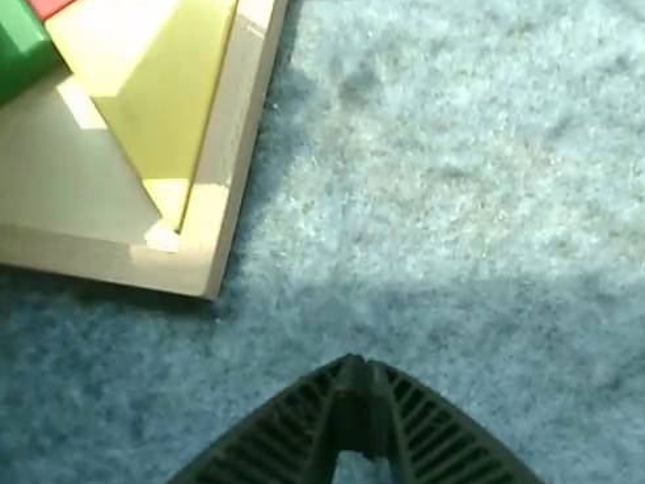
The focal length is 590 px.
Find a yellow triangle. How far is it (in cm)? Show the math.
Position in the image: (144, 38)
Edges: (60, 50), (214, 88)
Size in pixels = √((214 - 60)² + (88 - 50)²) = 159 px
Real size ≈ 4.2 cm
Depth = focal length · real size / size in pixels = 590 · 4.2 / 159 = 15.6 cm
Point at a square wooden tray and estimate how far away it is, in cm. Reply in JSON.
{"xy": [60, 205], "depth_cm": 14.8}
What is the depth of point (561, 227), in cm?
14.4
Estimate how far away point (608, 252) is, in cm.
14.2
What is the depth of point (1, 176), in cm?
15.1
